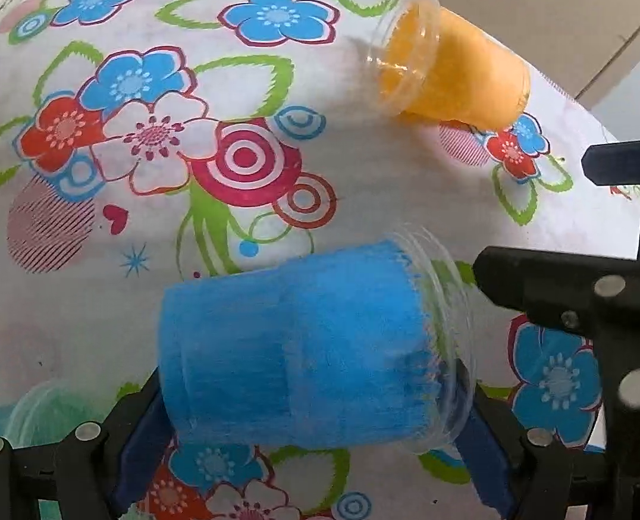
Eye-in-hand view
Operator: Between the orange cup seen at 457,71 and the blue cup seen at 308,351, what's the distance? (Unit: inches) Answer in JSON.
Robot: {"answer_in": 5.9}
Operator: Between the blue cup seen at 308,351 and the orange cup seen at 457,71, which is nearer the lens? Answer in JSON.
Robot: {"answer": "blue cup"}
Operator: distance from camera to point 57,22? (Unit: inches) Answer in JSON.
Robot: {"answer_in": 8.0}
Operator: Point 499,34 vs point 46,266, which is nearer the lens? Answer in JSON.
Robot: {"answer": "point 46,266"}
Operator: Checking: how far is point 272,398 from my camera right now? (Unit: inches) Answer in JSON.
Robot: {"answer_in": 3.5}
